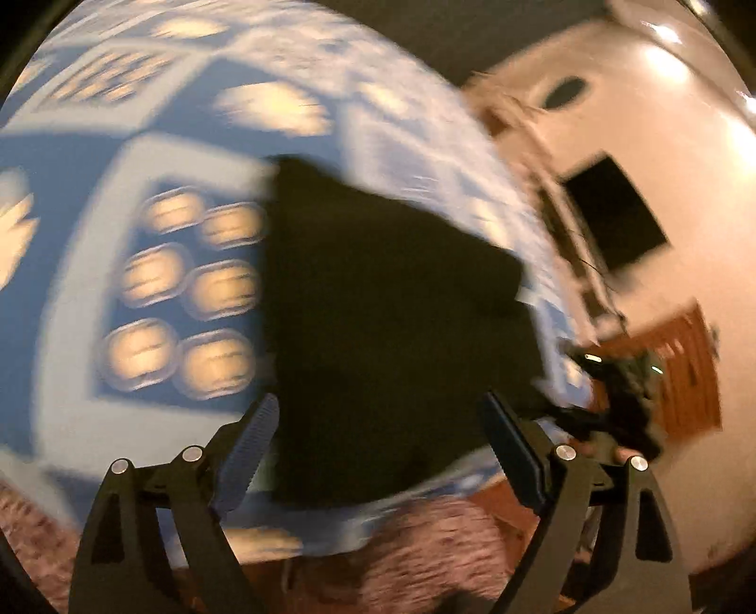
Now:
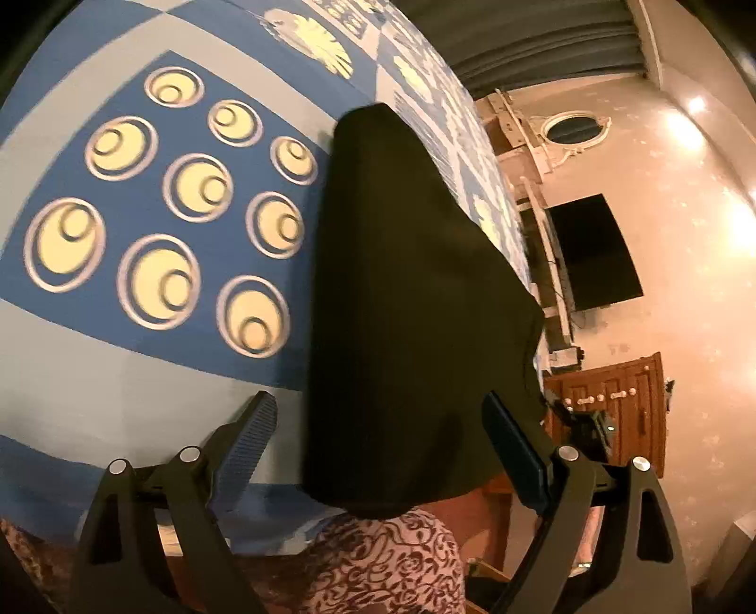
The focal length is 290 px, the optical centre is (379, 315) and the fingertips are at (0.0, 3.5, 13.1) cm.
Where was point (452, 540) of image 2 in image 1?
[490, 523]
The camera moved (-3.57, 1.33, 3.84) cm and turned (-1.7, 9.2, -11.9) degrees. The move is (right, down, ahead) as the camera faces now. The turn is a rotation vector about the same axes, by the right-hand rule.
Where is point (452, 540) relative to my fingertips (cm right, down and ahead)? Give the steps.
In image 1: (490, 523)
Lens distortion: large, but it has little effect on this depth
Without the rotation = (490, 523) rotated by (1.7, -9.2, 11.9) degrees = (397, 516)
Shift in x = 397 - 452 = -55 px
Pixels from centre = 397 - 379 = 18 px
Depth = (focal length * move right - pixels from centre * move ahead) / shift = (290 * (-3.57) - 18 * 3.84) / (-55) = (-1035.3 - 69.12) / (-55) = -1104.42 / (-55) = 20.1 cm
Right of the camera ~ 6.8 cm
Down from the camera ~ 20.7 cm
From the fingertips = (right, down, depth) - fingertips = (6.8, 20.7, 20.1) - (0.0, 3.5, 13.1) = (6.8, 17.2, 7.0) cm
Between the fingers? no
